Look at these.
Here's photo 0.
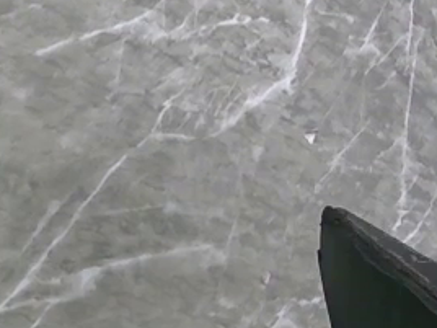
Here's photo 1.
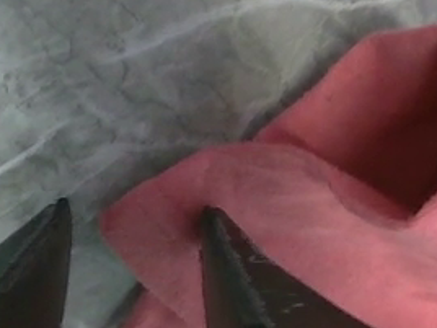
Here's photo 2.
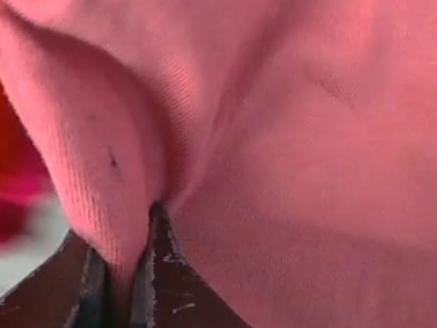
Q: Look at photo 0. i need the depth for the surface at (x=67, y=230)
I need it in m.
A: Approx. 0.352 m.
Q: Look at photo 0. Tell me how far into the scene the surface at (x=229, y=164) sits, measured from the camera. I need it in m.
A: Approx. 0.413 m.
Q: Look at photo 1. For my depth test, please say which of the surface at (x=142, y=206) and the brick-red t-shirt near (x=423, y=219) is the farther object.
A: The surface at (x=142, y=206).
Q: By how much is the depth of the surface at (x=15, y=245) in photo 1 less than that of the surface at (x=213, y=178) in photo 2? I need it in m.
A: 0.053 m.
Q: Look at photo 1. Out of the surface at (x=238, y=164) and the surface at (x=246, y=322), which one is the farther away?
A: The surface at (x=238, y=164).
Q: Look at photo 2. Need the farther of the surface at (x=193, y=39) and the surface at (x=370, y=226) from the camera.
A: The surface at (x=370, y=226).
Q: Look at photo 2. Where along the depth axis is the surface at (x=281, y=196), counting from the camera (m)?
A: Approx. 0.166 m.
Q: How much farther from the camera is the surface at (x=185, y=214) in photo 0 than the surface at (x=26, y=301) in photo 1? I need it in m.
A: 0.291 m.
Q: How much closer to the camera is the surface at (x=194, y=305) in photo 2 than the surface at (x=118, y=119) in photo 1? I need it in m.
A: 0.055 m.
